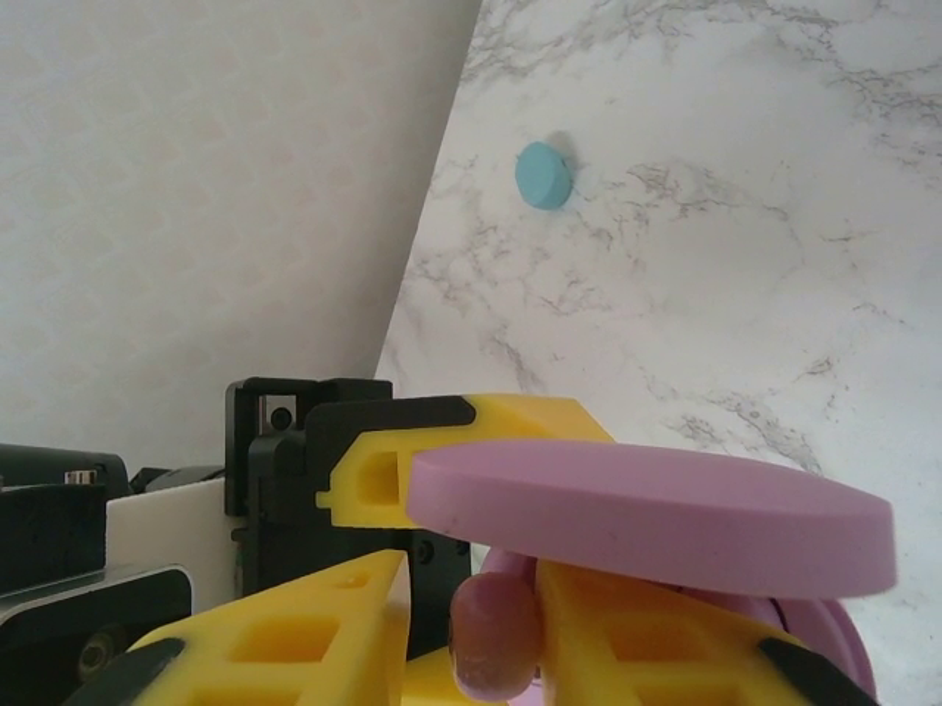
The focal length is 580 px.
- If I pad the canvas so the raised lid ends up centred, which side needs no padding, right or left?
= left
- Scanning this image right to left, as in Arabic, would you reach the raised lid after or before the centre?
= before
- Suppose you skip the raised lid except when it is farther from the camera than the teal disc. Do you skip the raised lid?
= yes
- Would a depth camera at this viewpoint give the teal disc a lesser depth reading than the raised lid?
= no
